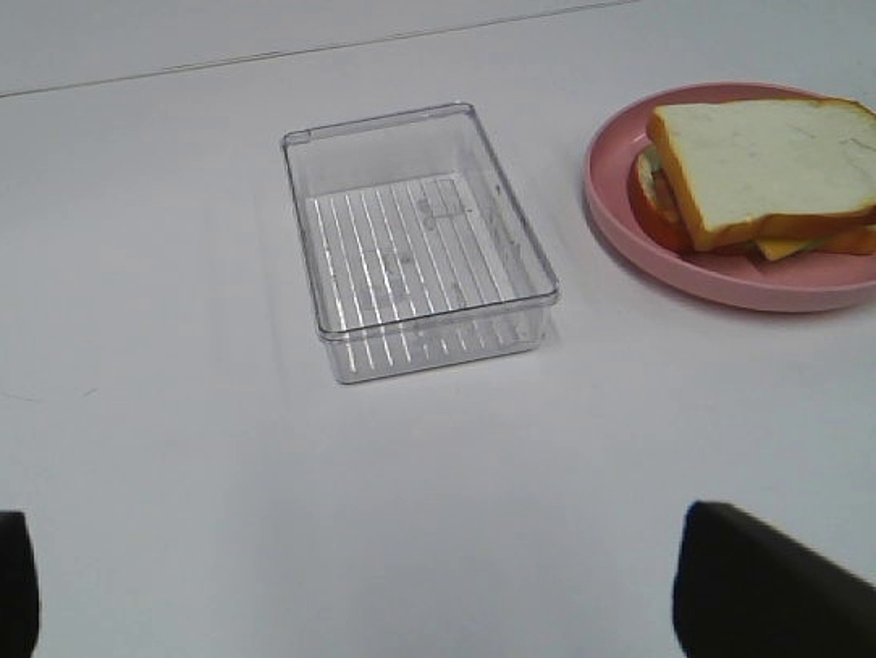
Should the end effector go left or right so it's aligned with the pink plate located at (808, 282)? right
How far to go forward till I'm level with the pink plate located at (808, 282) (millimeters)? 353 mm
